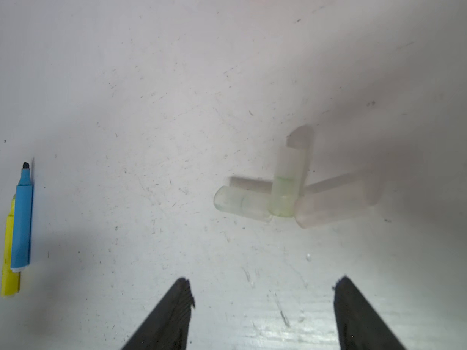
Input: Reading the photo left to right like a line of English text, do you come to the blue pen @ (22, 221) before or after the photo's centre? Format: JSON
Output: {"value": "before"}
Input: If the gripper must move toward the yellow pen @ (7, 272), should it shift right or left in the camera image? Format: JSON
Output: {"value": "left"}
